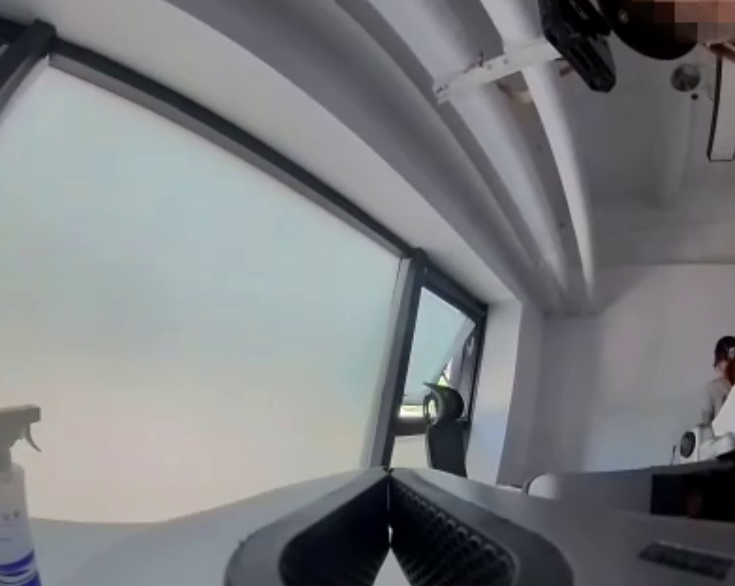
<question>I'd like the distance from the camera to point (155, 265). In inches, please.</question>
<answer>28.3 inches</answer>
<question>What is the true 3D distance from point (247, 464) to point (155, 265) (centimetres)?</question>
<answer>69.8 centimetres</answer>
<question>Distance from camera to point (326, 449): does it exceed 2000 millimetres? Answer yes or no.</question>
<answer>no</answer>
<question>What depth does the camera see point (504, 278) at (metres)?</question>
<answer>1.576 metres</answer>
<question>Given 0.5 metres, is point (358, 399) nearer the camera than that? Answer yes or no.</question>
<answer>no</answer>
